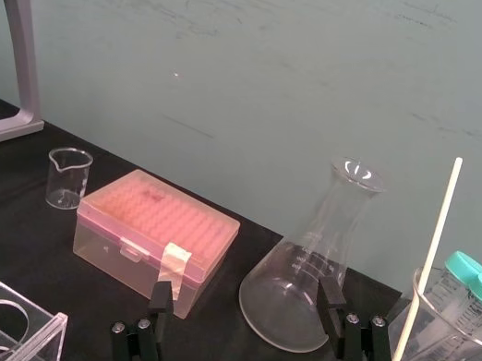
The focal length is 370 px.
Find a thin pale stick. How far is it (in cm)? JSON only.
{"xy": [434, 241], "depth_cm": 28.1}
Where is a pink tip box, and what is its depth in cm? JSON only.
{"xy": [157, 234], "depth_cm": 28.0}
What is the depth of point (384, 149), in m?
0.612
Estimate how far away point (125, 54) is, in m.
0.714
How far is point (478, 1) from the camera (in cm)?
51.0
